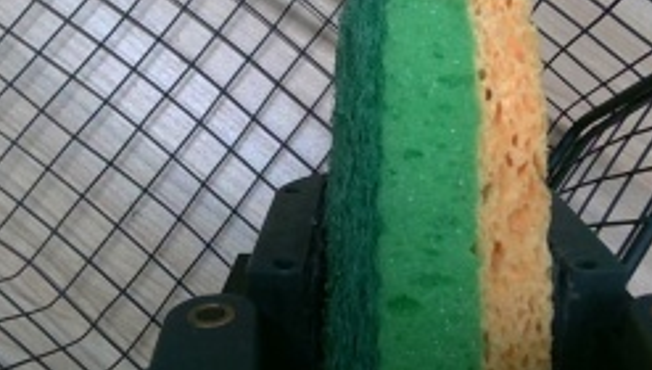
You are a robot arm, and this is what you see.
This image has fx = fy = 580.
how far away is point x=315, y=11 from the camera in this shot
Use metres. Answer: Looks like 0.182 metres.
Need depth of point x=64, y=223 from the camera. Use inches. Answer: The camera is 6.8 inches from point x=64, y=223.
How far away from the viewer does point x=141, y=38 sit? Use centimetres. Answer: Around 18.2 centimetres.
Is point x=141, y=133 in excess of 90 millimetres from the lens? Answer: yes
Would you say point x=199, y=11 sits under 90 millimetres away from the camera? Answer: no
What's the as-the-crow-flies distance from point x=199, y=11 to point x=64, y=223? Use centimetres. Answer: Around 7.6 centimetres, point to point.
